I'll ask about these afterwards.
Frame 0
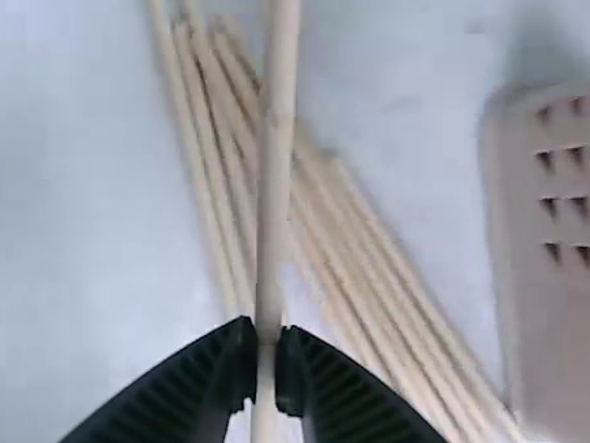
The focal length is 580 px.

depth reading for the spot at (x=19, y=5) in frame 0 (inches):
7.8
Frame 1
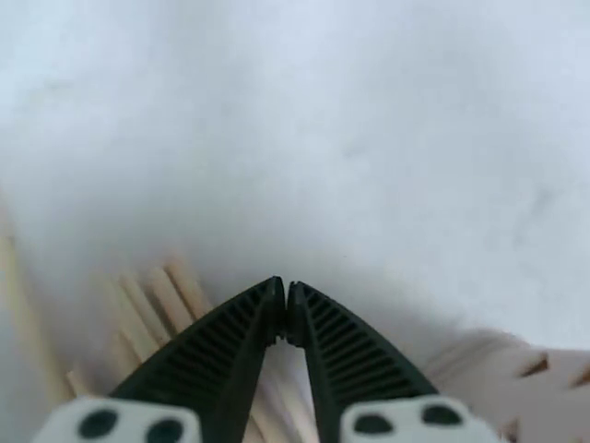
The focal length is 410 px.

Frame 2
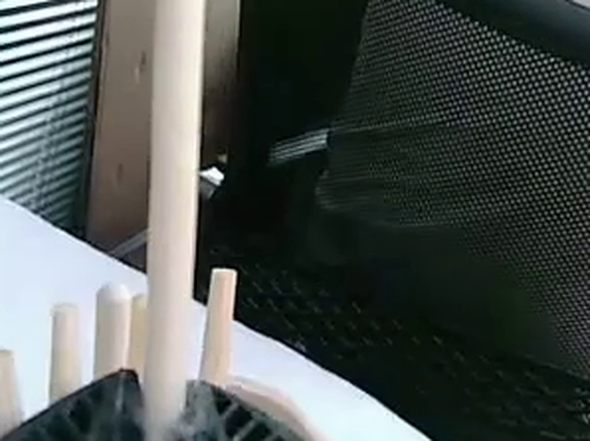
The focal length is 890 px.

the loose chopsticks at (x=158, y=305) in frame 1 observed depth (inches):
4.8
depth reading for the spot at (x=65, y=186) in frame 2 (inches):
51.5
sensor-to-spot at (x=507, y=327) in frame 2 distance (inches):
26.5
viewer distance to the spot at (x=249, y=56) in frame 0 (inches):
8.4
